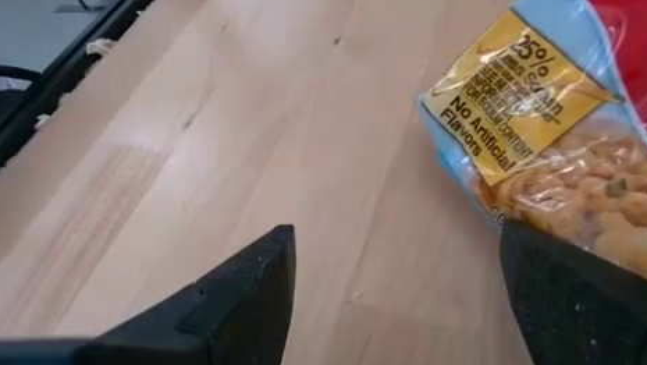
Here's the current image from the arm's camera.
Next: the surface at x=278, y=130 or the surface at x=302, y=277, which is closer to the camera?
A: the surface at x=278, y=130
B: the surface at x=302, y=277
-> B
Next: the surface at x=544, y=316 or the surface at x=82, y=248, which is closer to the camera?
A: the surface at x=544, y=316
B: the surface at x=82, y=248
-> A
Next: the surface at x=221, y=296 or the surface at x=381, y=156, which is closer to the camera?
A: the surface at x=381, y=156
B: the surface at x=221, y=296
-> B
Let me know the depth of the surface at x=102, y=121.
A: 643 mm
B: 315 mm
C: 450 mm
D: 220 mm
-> D
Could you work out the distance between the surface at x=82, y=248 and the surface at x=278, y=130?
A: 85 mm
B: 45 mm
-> A
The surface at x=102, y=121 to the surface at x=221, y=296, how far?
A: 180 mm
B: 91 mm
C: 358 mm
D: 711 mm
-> A
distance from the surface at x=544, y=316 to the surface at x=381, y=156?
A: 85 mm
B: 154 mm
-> A
